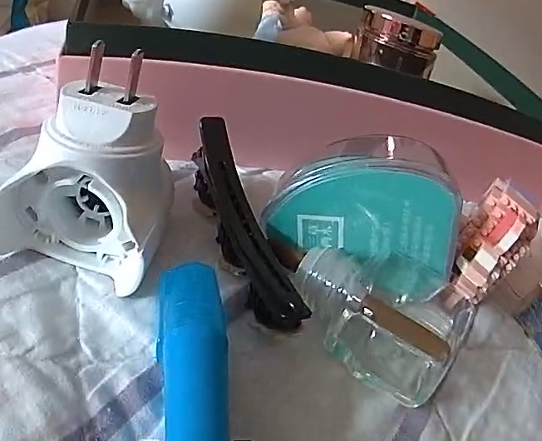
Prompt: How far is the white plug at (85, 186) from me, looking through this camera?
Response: I'd estimate 14.0 centimetres.

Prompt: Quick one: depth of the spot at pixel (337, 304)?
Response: 15.4 centimetres from the camera.

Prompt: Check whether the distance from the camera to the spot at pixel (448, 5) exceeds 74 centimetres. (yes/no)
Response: yes

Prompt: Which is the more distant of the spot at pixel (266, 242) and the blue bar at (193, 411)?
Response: The spot at pixel (266, 242), it's more distant.

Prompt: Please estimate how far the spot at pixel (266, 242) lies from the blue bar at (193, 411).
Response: They're about 7.2 centimetres apart.

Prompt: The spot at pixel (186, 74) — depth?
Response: Its depth is about 19.3 centimetres.

